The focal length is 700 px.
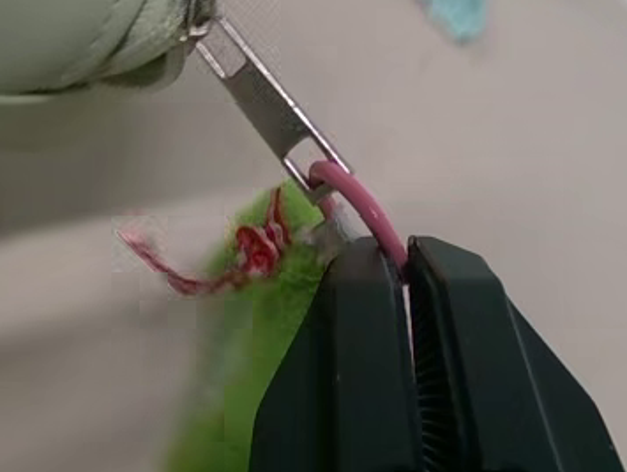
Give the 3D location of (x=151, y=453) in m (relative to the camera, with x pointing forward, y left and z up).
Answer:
(0.208, 0.047, -0.063)

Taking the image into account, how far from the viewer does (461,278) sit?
0.08 meters

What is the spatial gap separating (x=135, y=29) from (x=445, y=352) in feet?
0.24

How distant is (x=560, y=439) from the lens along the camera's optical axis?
65mm

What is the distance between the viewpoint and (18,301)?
0.669 feet

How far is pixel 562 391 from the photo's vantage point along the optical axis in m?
0.07

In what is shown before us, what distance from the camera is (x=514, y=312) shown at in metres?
0.08

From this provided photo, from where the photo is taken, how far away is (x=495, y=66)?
41.0 cm

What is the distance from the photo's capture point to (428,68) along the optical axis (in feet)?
1.22

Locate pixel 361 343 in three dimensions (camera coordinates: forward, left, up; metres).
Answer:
(0.071, -0.005, -0.011)

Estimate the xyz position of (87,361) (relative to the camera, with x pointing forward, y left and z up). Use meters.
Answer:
(0.208, 0.066, -0.036)

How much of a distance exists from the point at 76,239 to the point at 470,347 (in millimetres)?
174

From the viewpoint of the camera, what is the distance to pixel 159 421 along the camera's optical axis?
0.698 ft

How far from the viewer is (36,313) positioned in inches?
8.08
